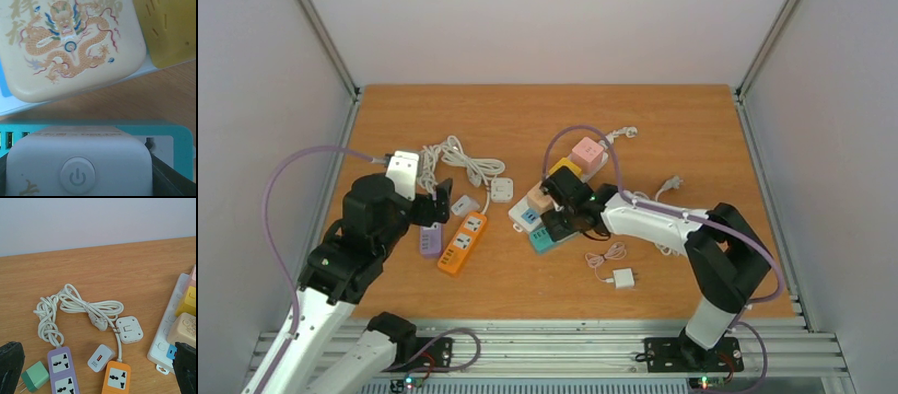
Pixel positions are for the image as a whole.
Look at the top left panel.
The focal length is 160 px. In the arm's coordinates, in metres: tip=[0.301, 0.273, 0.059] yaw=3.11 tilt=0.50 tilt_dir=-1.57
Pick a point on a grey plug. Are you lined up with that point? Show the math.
Grey plug: at (78, 161)
Going straight down, the gripper lands at: (80, 153)
Error right in the picture ~ 0.000 m
Error up in the picture ~ 0.008 m, after correcting for the viewing angle (in raw pixels, the point is below the landing spot)
Picture right, in the arm's axes = (cos(yaw), sin(yaw)) = (cos(3.11), sin(3.11)) = (-1.000, 0.032)
Picture up, in the arm's axes = (-sin(yaw), cos(yaw)) = (-0.032, -1.000)
Move = error right * picture right + error up * picture up = 0.000 * (-1.000, 0.032) + 0.008 * (-0.032, -1.000) = (0.000, -0.008) m
Goal = tip + move = (0.301, 0.273) + (0.000, -0.008) = (0.301, 0.265) m
Distance to move = sqrt(0.000**2 + (-0.008)**2) = 0.008 m
Lined up (within 0.02 m)? 0.008 < 0.02, so yes
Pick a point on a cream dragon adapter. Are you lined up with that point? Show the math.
Cream dragon adapter: at (68, 44)
Going straight down, the gripper lands at: (80, 153)
Error right in the picture ~ -0.004 m
Error up in the picture ~ 0.051 m
Picture right, in the arm's axes = (cos(yaw), sin(yaw)) = (cos(3.11), sin(3.11)) = (-1.000, 0.032)
Picture up, in the arm's axes = (-sin(yaw), cos(yaw)) = (-0.032, -1.000)
Move = error right * picture right + error up * picture up = -0.004 * (-1.000, 0.032) + 0.051 * (-0.032, -1.000) = (0.002, -0.051) m
Goal = tip + move = (0.301, 0.273) + (0.002, -0.051) = (0.303, 0.222) m
Distance to move = sqrt(0.002**2 + (-0.051)**2) = 0.051 m
Lined up (within 0.02 m)? 0.051 >= 0.02, so no
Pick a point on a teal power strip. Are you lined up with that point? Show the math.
Teal power strip: at (178, 138)
Going straight down, the gripper lands at: (80, 153)
Error right in the picture ~ 0.071 m
Error up in the picture ~ 0.004 m
Picture right, in the arm's axes = (cos(yaw), sin(yaw)) = (cos(3.11), sin(3.11)) = (-1.000, 0.032)
Picture up, in the arm's axes = (-sin(yaw), cos(yaw)) = (-0.032, -1.000)
Move = error right * picture right + error up * picture up = 0.071 * (-1.000, 0.032) + 0.004 * (-0.032, -1.000) = (-0.071, -0.002) m
Goal = tip + move = (0.301, 0.273) + (-0.071, -0.002) = (0.230, 0.271) m
Distance to move = sqrt((-0.071)**2 + (-0.002)**2) = 0.071 m
Lined up (within 0.02 m)? 0.071 >= 0.02, so no
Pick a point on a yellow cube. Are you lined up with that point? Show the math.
Yellow cube: at (174, 28)
Going straight down, the gripper lands at: (80, 153)
Error right in the picture ~ 0.047 m
Error up in the picture ~ 0.067 m
Picture right, in the arm's axes = (cos(yaw), sin(yaw)) = (cos(3.11), sin(3.11)) = (-1.000, 0.032)
Picture up, in the arm's axes = (-sin(yaw), cos(yaw)) = (-0.032, -1.000)
Move = error right * picture right + error up * picture up = 0.047 * (-1.000, 0.032) + 0.067 * (-0.032, -1.000) = (-0.049, -0.065) m
Goal = tip + move = (0.301, 0.273) + (-0.049, -0.065) = (0.252, 0.208) m
Distance to move = sqrt((-0.049)**2 + (-0.065)**2) = 0.081 m
Lined up (within 0.02 m)? 0.081 >= 0.02, so no
